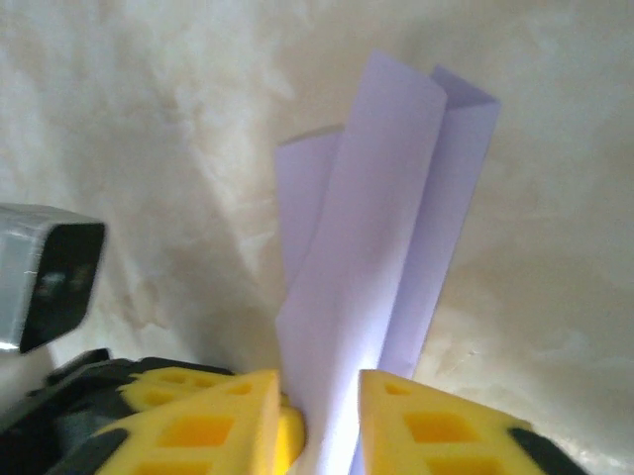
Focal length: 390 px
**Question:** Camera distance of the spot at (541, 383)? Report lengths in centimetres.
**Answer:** approx. 9.8 centimetres

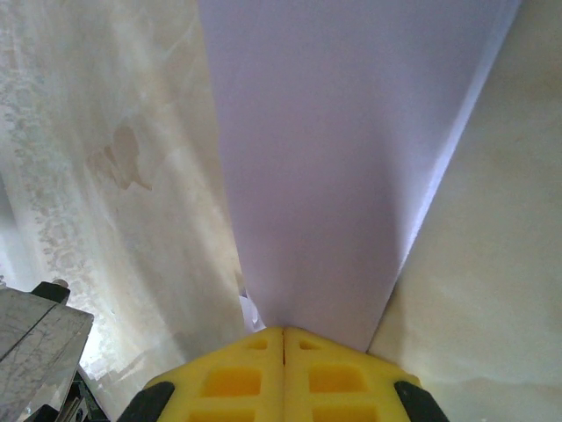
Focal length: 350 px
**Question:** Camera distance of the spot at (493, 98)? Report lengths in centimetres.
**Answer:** approx. 4.6 centimetres

